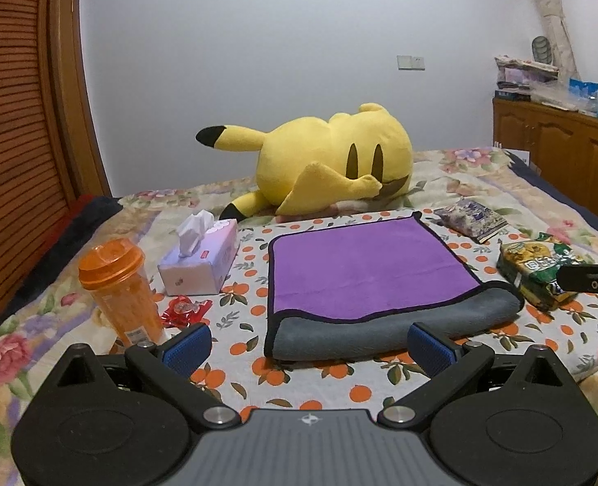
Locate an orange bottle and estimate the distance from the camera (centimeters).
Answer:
(120, 291), 27.8 centimeters

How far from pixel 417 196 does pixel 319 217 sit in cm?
27.4

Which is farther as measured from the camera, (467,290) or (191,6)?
(191,6)

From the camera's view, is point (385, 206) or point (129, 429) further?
point (385, 206)

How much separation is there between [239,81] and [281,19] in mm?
440

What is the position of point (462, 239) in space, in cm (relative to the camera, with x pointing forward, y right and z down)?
(49.3, 29.4, -0.9)

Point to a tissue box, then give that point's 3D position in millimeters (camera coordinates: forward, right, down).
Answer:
(202, 257), at (423, -139, 21)

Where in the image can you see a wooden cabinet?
(574, 155)

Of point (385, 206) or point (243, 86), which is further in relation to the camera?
point (243, 86)

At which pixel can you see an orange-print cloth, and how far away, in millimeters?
(247, 282), 455 millimeters

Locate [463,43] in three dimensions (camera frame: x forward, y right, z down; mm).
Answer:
(1400, 1009, -1274)

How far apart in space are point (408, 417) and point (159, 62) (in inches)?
76.94

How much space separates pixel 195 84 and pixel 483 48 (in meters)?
1.811

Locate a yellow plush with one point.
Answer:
(332,163)

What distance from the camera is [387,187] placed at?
2.252 ft

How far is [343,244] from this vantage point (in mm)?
522

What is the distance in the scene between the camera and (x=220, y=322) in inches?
14.93

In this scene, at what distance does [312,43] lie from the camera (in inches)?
56.82

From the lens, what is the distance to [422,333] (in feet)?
0.396

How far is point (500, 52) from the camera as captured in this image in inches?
54.86

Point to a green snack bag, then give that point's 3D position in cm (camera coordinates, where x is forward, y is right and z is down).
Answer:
[542, 269], at (31.3, 32.6, 3.3)

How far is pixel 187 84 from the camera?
151.0 centimetres

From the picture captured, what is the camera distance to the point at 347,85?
1562mm
